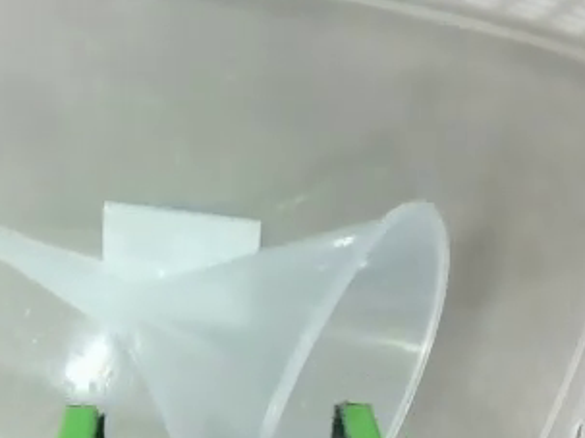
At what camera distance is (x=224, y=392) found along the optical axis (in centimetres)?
22.0

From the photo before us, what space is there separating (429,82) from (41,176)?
0.12 meters

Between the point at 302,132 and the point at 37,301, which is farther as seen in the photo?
the point at 37,301

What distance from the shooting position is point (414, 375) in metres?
0.21

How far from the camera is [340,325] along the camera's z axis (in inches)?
8.27

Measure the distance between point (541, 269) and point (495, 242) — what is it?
0.053ft

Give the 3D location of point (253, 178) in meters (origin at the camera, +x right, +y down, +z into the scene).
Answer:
(-0.011, -0.012, 0.206)

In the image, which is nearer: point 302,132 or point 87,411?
point 87,411

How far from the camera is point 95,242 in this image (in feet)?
0.72

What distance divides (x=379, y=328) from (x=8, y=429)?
0.484ft

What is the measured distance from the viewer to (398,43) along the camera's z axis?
190 millimetres

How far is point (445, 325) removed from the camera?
0.21 m

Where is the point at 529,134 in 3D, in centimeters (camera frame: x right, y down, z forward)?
(6.7, -2.4, 19.0)

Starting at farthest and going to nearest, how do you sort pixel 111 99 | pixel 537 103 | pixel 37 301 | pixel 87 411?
pixel 37 301
pixel 111 99
pixel 537 103
pixel 87 411

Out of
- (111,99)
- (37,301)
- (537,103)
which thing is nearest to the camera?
(537,103)

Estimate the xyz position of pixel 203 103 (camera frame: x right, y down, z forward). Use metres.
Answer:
(-0.026, -0.034, 0.204)

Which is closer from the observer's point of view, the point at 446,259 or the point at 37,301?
the point at 446,259

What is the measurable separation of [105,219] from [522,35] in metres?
0.14

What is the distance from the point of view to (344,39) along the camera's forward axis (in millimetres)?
192

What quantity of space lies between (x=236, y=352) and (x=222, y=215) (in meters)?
0.04

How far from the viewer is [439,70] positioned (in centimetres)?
19.0

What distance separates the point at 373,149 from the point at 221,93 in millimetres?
47

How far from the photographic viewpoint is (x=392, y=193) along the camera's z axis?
0.20 meters
